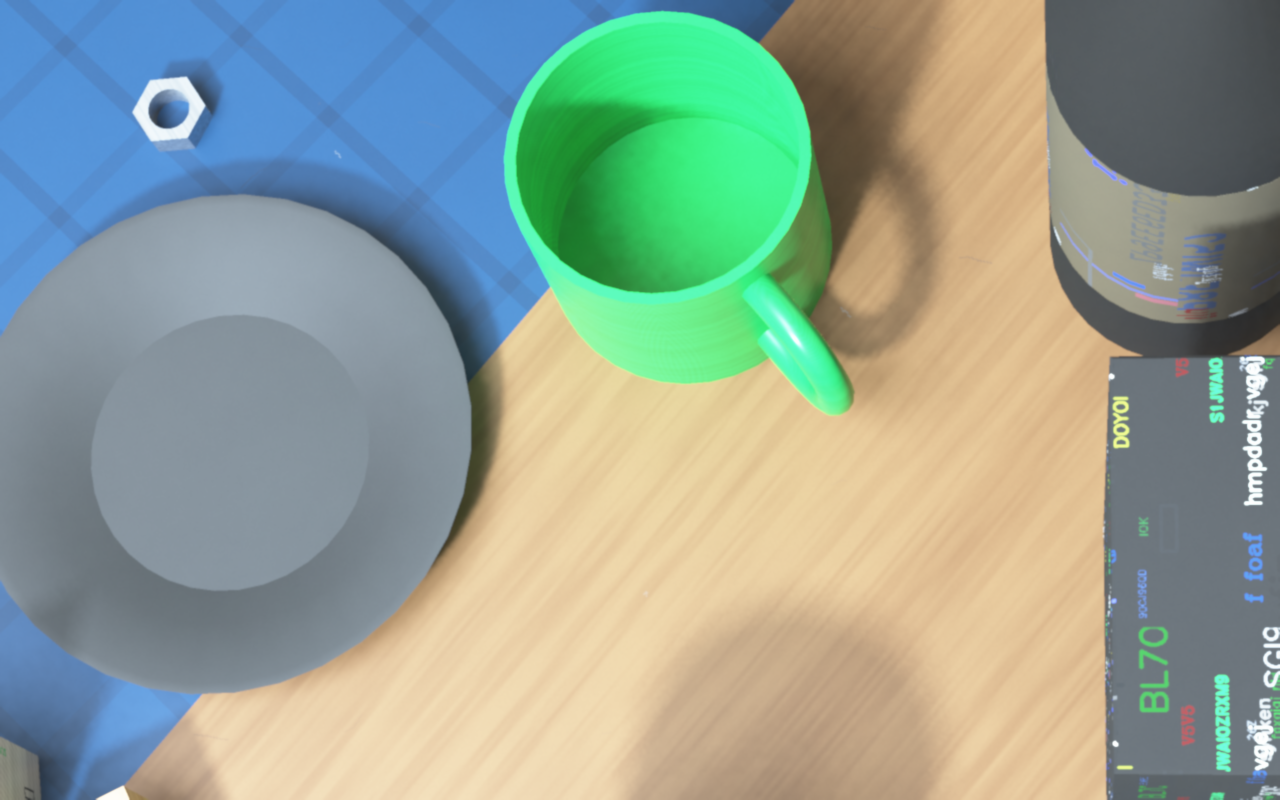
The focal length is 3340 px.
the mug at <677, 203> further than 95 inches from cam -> No
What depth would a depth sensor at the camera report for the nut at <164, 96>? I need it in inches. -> Approx. 39.6 inches
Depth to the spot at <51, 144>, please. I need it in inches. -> Approx. 39.9 inches
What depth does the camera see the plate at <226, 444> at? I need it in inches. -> Approx. 38.4 inches
